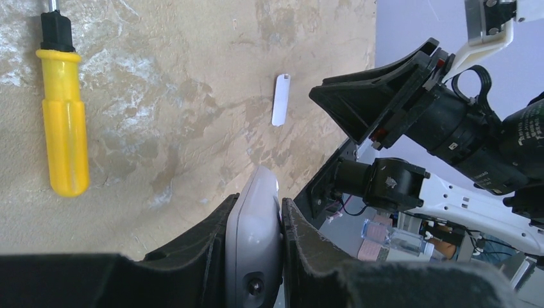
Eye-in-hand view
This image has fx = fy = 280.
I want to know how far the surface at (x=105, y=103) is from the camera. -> Approximately 0.177 m
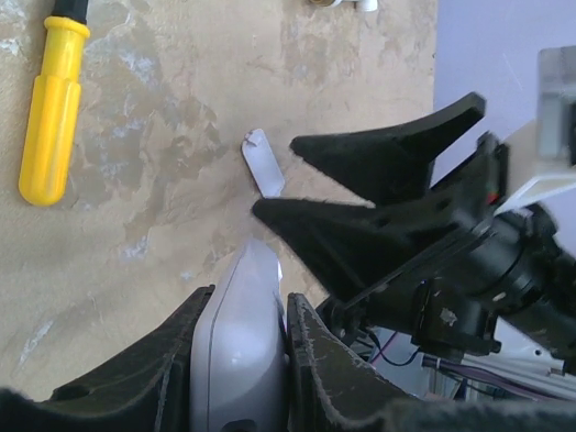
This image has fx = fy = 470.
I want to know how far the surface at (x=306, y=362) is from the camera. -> Approximately 0.089 m
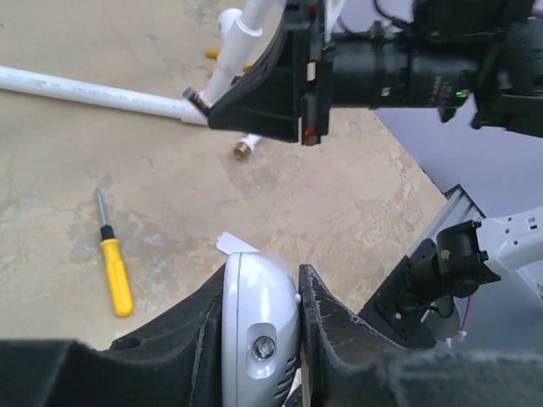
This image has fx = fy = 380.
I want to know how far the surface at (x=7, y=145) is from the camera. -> Approximately 0.426 m
